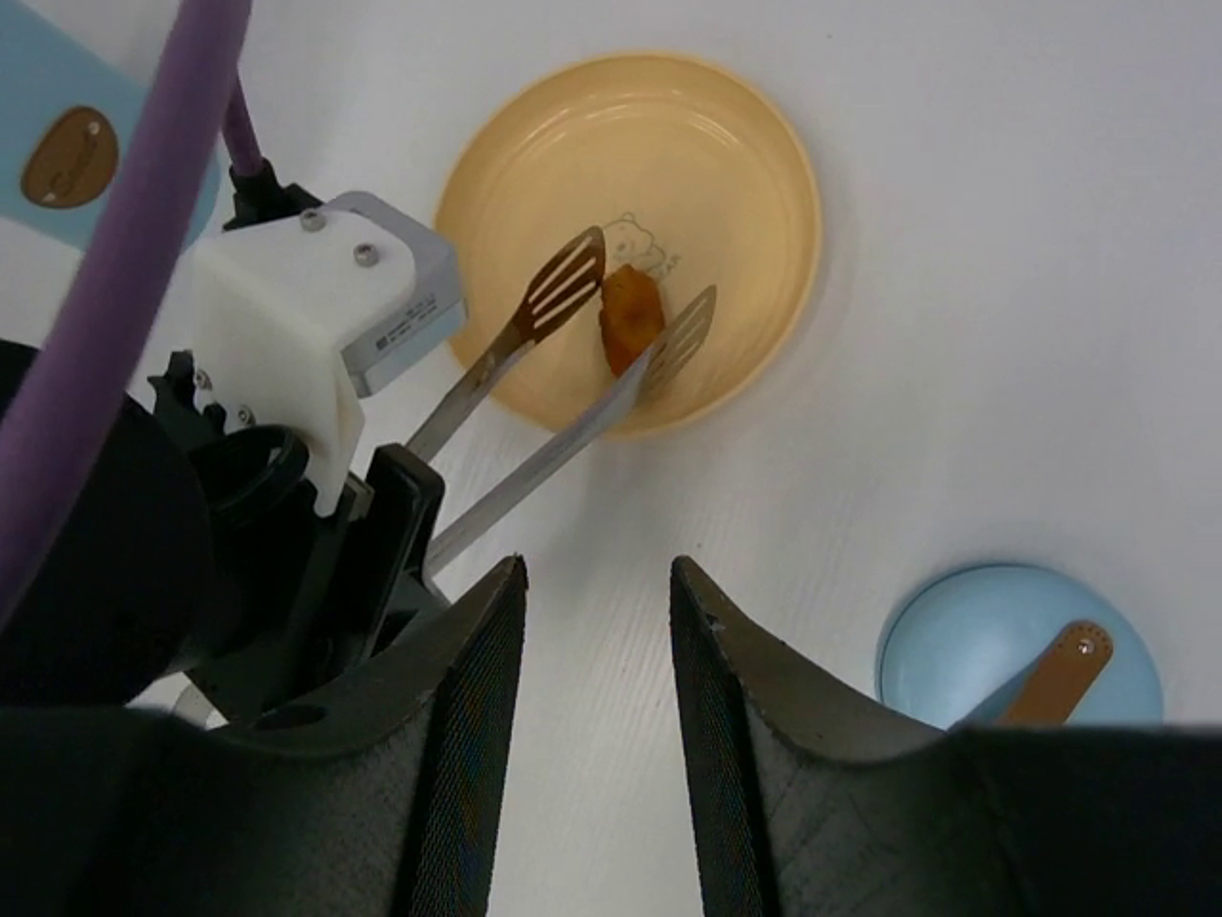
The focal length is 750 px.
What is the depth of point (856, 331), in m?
0.36
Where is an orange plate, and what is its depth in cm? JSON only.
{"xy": [655, 148], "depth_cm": 38.6}
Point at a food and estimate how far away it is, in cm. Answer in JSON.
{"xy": [631, 319], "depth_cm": 36.6}
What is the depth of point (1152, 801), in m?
0.03
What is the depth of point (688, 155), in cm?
38.1
